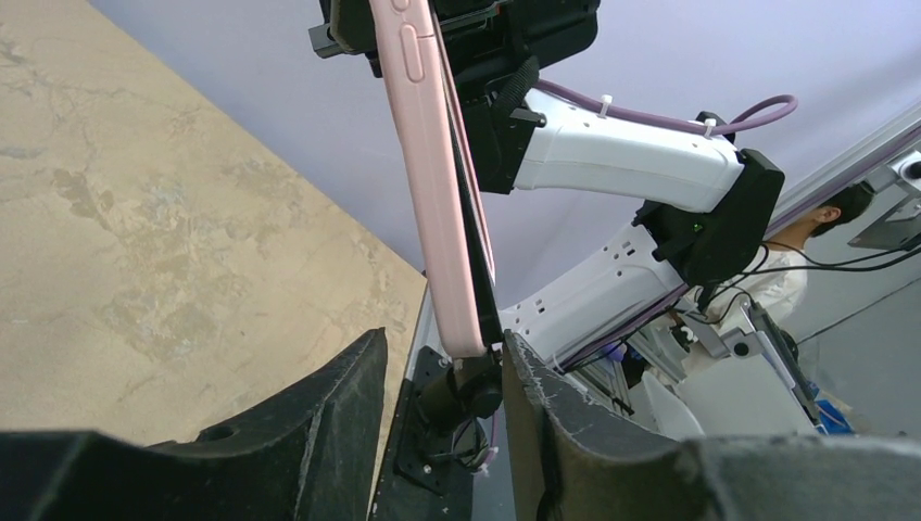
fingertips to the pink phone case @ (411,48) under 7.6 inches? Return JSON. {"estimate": true}
